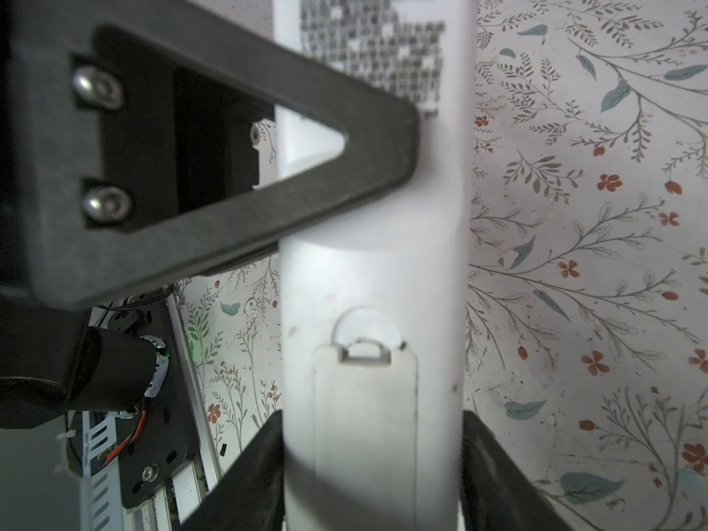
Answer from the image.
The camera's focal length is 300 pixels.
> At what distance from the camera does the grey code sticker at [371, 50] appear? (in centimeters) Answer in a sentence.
From where the picture was taken, the grey code sticker at [371, 50] is about 6 cm away.
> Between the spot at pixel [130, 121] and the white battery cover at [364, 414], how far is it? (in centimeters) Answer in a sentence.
Measured in 3D, the distance from the white battery cover at [364, 414] to the spot at pixel [130, 121] is 8 cm.
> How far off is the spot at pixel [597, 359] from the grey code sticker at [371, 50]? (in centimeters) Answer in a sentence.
The grey code sticker at [371, 50] and the spot at pixel [597, 359] are 22 cm apart.
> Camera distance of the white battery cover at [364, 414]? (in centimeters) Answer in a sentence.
From the viewpoint of this photo, the white battery cover at [364, 414] is 7 cm away.
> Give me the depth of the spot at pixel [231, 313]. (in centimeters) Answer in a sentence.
The estimated depth of the spot at pixel [231, 313] from the camera is 32 cm.
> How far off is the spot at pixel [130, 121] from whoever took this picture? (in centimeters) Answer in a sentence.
In this image, the depth of the spot at pixel [130, 121] is roughly 7 cm.
